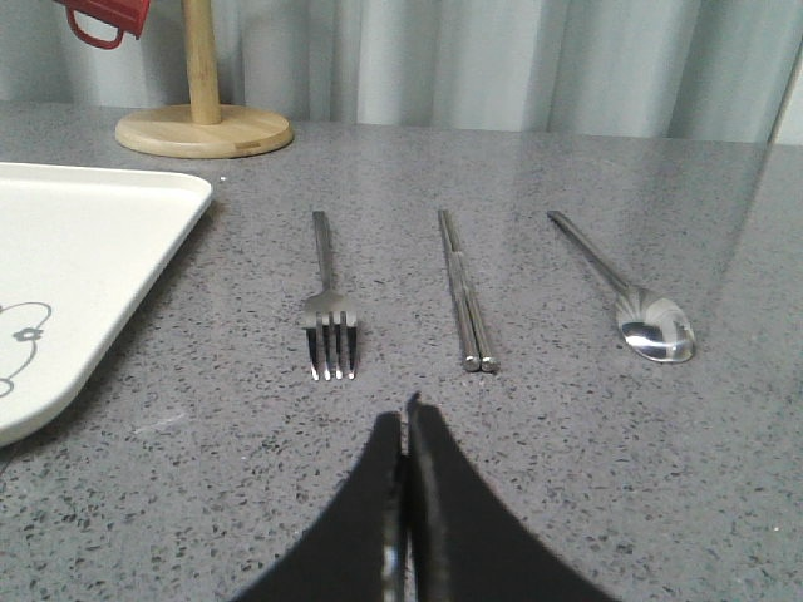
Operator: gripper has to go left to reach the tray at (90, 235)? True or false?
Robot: true
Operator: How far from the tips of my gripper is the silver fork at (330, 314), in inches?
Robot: 6.9 inches
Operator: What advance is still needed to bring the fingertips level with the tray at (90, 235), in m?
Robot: 0.245 meters
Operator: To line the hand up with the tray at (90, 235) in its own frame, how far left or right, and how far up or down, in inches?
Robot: 7.1 inches left, 1.1 inches down
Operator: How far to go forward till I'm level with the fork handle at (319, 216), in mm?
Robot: 297 millimeters
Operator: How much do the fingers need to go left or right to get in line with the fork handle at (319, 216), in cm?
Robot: 5.7 centimeters left
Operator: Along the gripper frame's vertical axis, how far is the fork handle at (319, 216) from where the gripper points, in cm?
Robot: 2.8 centimeters down
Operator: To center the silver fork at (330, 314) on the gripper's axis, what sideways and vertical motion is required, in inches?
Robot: 1.4 inches left, 1.6 inches down
